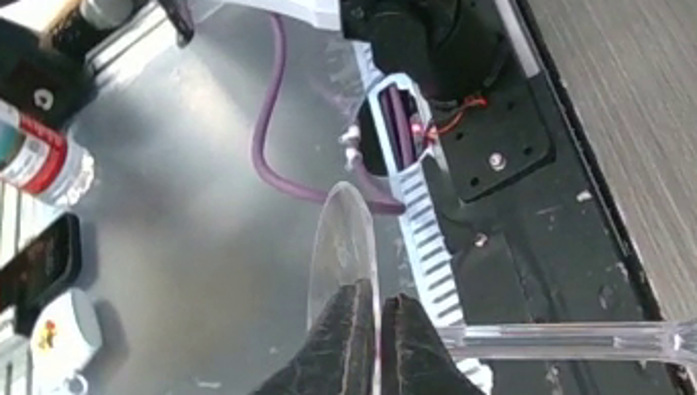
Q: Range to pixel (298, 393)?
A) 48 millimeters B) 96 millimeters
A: B
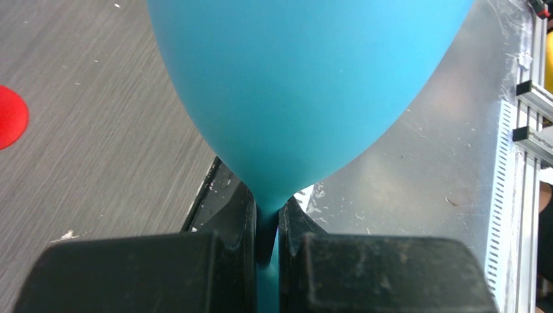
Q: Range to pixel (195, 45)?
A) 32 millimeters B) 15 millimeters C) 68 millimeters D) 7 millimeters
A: C
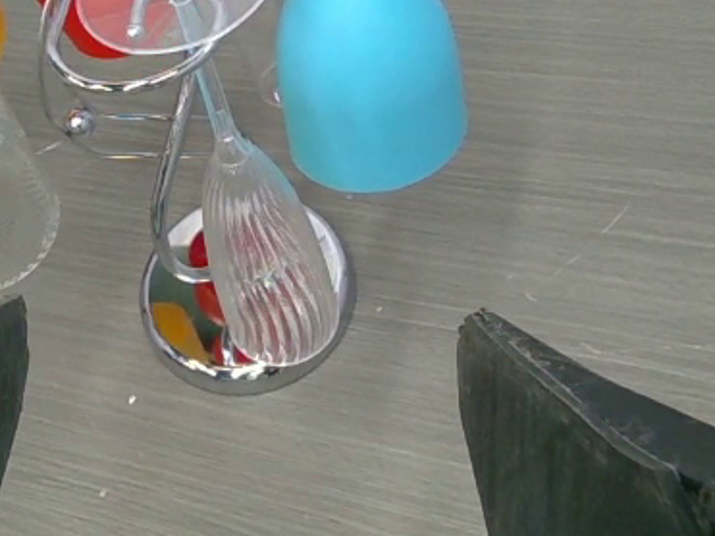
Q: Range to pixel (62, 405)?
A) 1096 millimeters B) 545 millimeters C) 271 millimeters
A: B
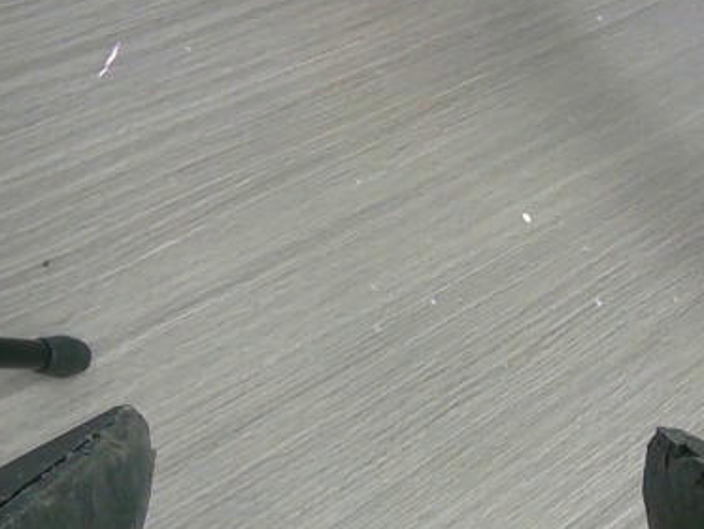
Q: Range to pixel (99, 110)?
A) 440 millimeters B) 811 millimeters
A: A
